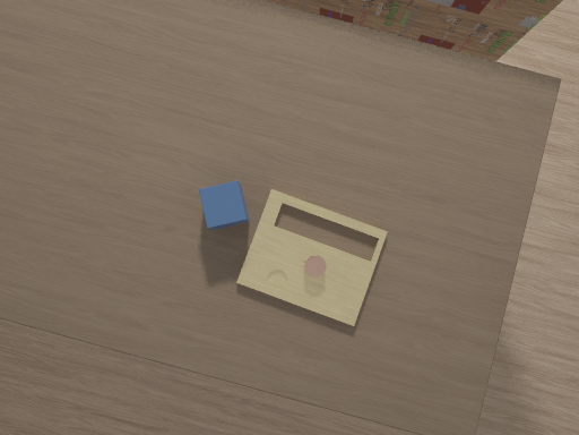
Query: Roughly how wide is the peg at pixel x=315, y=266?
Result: 3 cm
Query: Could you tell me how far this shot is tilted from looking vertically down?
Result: 4 deg
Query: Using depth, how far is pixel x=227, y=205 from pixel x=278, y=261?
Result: 11 cm
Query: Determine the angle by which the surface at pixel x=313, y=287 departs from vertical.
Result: 90 deg
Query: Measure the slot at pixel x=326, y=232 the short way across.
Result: 3 cm
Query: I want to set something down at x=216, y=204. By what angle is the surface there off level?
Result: 0 deg
